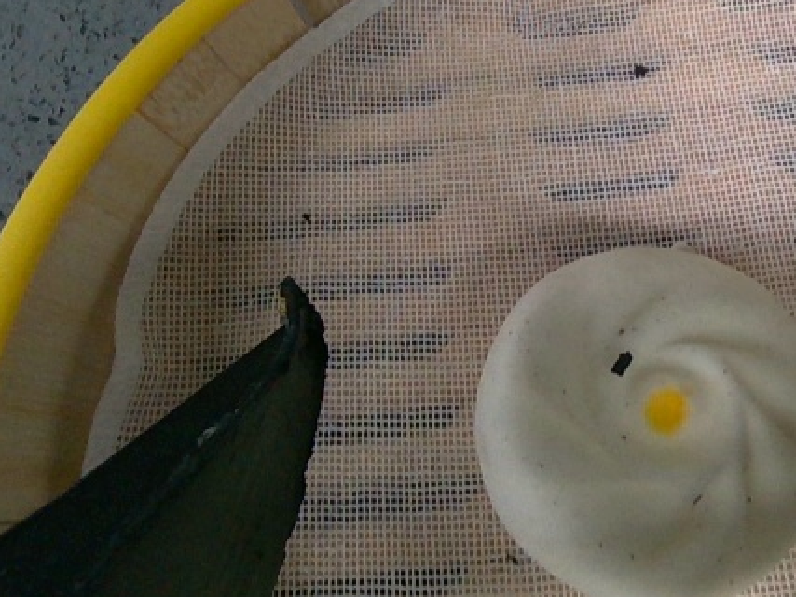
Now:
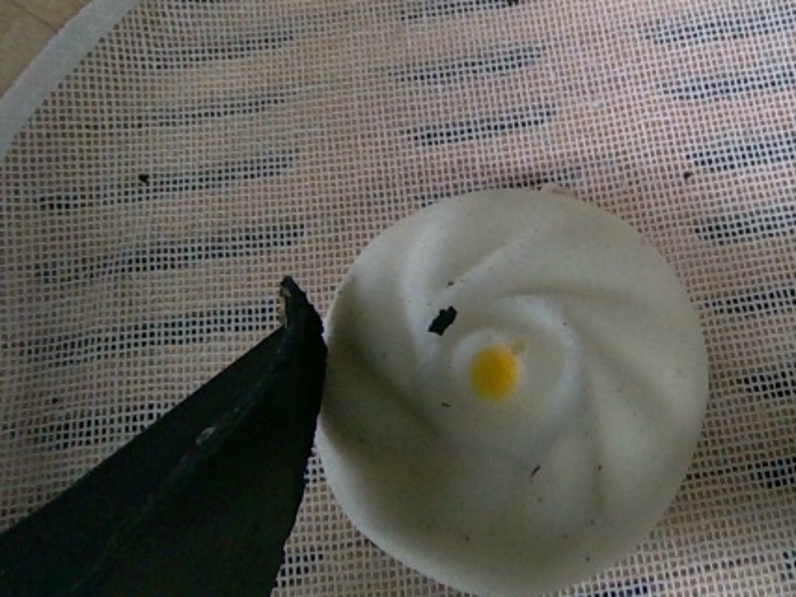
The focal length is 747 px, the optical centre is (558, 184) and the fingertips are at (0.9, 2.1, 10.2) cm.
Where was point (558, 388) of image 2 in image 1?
[720, 428]
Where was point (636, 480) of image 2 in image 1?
[780, 512]
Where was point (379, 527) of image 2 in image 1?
[548, 544]
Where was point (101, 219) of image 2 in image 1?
[268, 252]
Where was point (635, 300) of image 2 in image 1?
[775, 352]
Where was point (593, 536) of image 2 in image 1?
[740, 561]
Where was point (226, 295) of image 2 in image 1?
[380, 327]
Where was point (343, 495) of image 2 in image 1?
[514, 515]
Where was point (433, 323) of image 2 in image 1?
[614, 365]
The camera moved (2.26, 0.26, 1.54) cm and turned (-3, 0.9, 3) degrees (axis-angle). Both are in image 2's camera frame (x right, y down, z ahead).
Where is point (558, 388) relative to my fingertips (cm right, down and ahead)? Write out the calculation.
Match in image 1: (720, 428)
Lens distortion: small
Corrected for the turn = (720, 428) rotated by (3, -0.9, -3) degrees = (717, 376)
Disparity in x = 717 - 558 = 159 px
Pixels from centre = 717 - 558 = 159 px
Depth = (focal length · move right - pixels from centre · move ahead) / disparity = (747 · 2.26 - 159 · 1.54) / 159 = (1688.22 - 244.86) / 159 = 1443.36 / 159 = 9.1 cm
Right of the camera = (x - centre x) · depth / focal length = (558 - 558) · 9.1 / 747 = 0.0 cm
Down from the camera = (y - centre y) · depth / focal length = (388 - 184) · 9.1 / 747 = 2.5 cm
Offset = (right, down, depth) - fingertips = (0.0, 2.5, 9.1) - (0.9, 2.1, 10.2) = (-0.9, 0.4, -1.1) cm
Between the fingers? yes
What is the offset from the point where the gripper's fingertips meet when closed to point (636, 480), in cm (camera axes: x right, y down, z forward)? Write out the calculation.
Match in image 1: (780, 512)
Lens distortion: small
Corrected for the turn = (780, 512) rotated by (3, -0.9, -3) degrees = (778, 454)
Disparity in x = 778 - 636 = 142 px
Pixels from centre = 778 - 558 = 220 px
Depth = (focal length · move right - pixels from centre · move ahead) / disparity = (747 · 2.26 - 220 · 1.54) / 142 = (1688.22 - 338.8) / 142 = 1349.42 / 142 = 9.5 cm
Right of the camera = (x - centre x) · depth / focal length = (636 - 558) · 9.5 / 747 = 1.0 cm
Down from the camera = (y - centre y) · depth / focal length = (480 - 184) · 9.5 / 747 = 3.8 cm
Offset = (right, down, depth) - fingertips = (1.0, 3.8, 9.5) - (0.9, 2.1, 10.2) = (0.1, 1.7, -0.7) cm
Between the fingers? maybe
